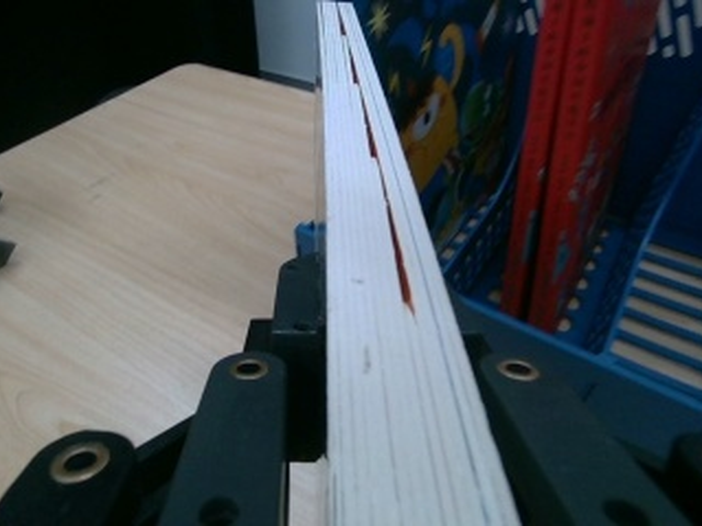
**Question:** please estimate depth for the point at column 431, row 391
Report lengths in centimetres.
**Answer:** 6.5

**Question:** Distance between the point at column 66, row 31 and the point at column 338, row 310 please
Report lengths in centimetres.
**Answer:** 175.1

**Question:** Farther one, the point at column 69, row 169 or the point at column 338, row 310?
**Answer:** point at column 69, row 169

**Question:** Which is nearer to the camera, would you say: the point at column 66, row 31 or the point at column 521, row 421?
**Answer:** point at column 521, row 421

